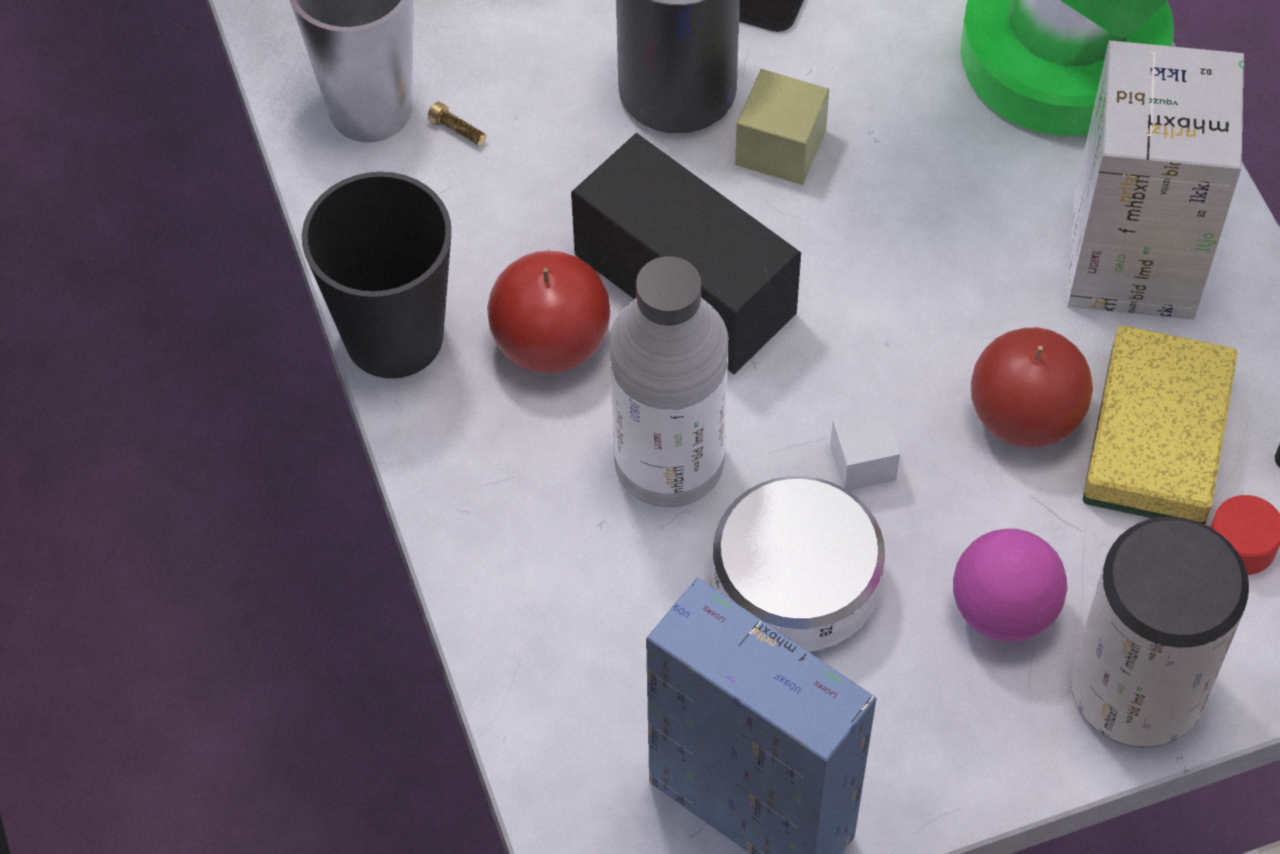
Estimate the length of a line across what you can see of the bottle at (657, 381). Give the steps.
True span ≈ 5.5 cm
Edge pixels: (611, 381), (726, 381)
Span in the image = 726 - 611 = 115 px
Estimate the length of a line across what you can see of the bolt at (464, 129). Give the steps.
True span ≈ 3.6 cm
Edge pixels: (430, 108), (484, 141)
Span in the image = √((484 - 430)² + (141 - 108)²) = 63 px
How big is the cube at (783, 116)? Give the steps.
True span ≈ 5.3 cm
Edge pixels: (767, 173), (795, 79)
Span in the image = √((795 - 767)² + (173 - 79)²) = 98 px
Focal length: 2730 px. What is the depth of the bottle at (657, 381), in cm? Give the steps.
Distance from the camera = focal length × true span / span in the image = 2730 × 5.5 / 115 = 130.6 cm
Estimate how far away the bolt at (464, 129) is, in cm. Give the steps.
Distance from the camera = focal length × true span / span in the image = 2730 × 3.6 / 63 = 156.0 cm
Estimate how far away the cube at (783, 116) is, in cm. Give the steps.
Distance from the camera = focal length × true span / span in the image = 2730 × 5.3 / 98 = 147.6 cm
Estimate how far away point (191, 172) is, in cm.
226.2
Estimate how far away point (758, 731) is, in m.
1.170
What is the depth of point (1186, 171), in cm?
133.0
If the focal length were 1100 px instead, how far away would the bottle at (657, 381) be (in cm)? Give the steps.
Distance from the camera = focal length × true span / span in the image = 1100 × 5.5 / 115 = 52.6 cm
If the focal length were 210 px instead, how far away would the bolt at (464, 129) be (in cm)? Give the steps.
Distance from the camera = focal length × true span / span in the image = 210 × 3.6 / 63 = 12.0 cm
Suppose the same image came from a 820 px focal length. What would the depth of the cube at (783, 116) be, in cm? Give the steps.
Distance from the camera = focal length × true span / span in the image = 820 × 5.3 / 98 = 44.3 cm
